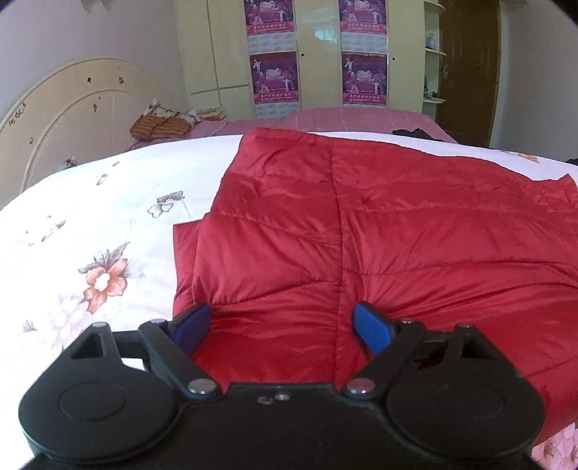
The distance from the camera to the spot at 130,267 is 0.209m.
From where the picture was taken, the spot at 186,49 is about 1.699m away.
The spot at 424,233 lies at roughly 0.174m from the camera.
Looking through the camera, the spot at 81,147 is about 0.929m away.
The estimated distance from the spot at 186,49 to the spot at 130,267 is 2.340m.
